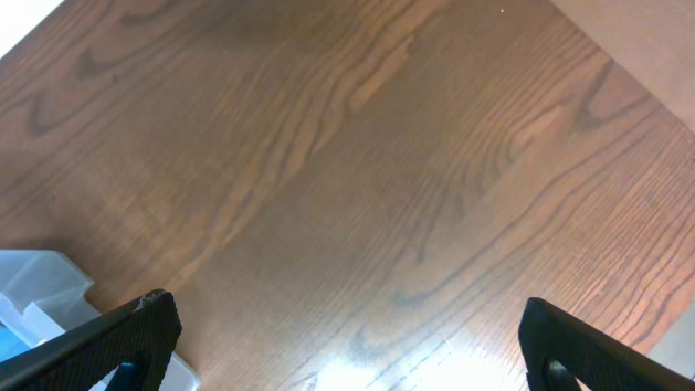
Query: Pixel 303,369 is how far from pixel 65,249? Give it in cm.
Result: 31.1 centimeters
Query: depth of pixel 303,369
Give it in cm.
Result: 41.3 centimeters
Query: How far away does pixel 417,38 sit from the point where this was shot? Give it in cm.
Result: 44.0 centimeters
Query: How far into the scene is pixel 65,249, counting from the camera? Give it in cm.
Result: 41.3 centimeters
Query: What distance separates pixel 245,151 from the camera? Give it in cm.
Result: 42.5 centimeters
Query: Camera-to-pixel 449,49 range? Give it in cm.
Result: 44.0 centimeters
